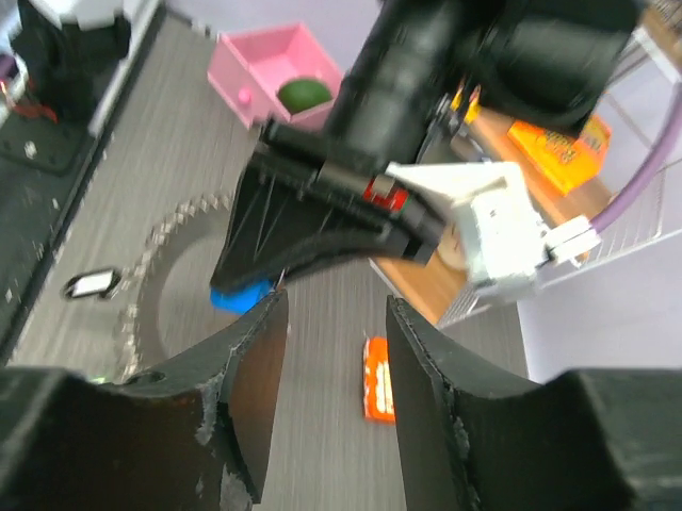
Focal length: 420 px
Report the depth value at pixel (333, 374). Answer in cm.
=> 51.8 cm
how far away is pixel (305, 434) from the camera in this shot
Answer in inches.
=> 18.4 in
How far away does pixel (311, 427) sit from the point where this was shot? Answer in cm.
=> 47.5 cm
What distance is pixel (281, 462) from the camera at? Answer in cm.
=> 44.2 cm
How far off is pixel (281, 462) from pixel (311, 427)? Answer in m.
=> 0.050 m
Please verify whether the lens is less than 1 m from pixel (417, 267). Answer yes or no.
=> yes
